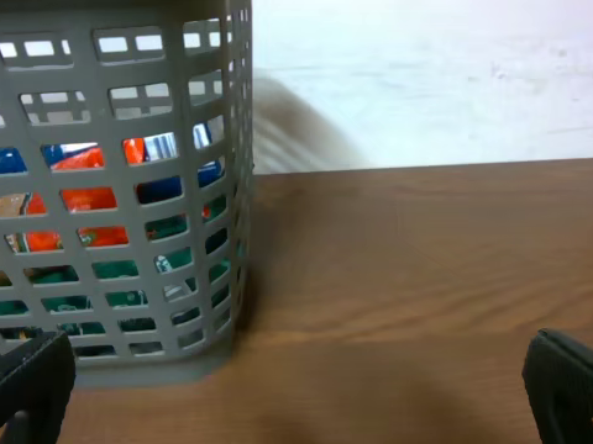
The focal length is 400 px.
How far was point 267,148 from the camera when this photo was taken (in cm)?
61.4

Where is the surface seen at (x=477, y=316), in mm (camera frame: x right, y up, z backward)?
(158, -83, -345)

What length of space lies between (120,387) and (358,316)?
200 mm

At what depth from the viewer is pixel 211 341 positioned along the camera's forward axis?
28.1 cm

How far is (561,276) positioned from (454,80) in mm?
316

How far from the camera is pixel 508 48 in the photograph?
54.4 centimetres

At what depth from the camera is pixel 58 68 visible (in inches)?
6.38

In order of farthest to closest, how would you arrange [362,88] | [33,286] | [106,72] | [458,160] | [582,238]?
[458,160], [362,88], [582,238], [33,286], [106,72]

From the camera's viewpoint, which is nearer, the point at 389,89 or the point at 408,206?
the point at 408,206

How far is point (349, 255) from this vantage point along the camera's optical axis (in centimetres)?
43.6

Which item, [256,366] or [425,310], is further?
[425,310]

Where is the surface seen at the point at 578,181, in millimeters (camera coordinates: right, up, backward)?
(404, 57, -558)

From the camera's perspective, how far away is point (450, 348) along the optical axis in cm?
31.7

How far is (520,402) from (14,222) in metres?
0.33

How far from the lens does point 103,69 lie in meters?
0.16

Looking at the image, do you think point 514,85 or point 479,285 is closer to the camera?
point 479,285

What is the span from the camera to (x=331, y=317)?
357 mm

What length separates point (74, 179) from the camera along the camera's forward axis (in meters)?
0.19

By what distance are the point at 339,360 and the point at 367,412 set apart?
0.158 ft

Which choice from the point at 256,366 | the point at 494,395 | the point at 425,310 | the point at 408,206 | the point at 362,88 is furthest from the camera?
the point at 362,88

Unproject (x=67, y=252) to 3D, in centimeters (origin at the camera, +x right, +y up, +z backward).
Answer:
(-12.2, -1.6, -21.5)

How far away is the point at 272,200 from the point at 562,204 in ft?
1.25

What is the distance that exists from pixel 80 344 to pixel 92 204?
108 mm
